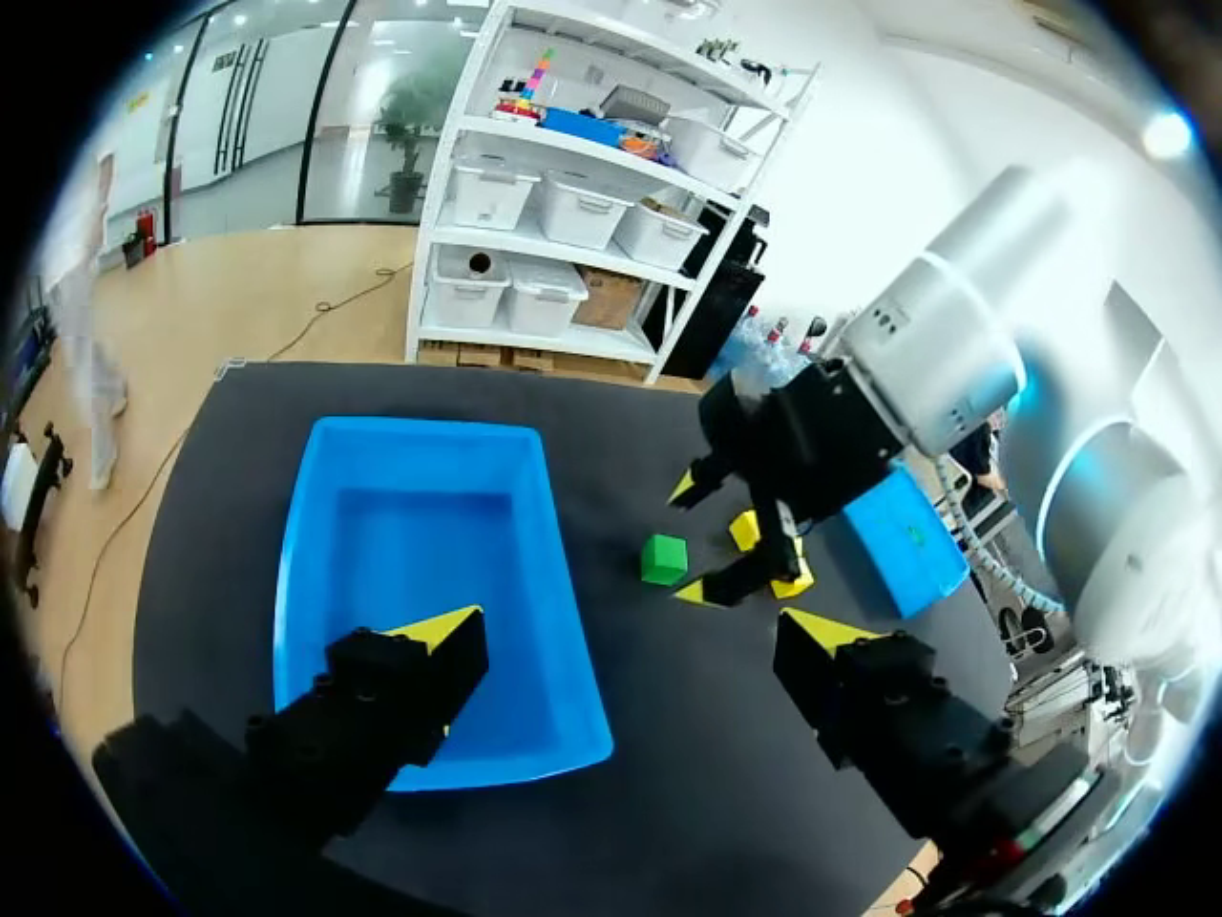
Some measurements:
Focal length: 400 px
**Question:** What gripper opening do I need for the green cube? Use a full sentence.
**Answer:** The green cube is approximately 3.9 centimeters in width.

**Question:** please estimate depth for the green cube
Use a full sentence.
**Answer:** The camera is separated from the green cube by 31.6 centimeters.

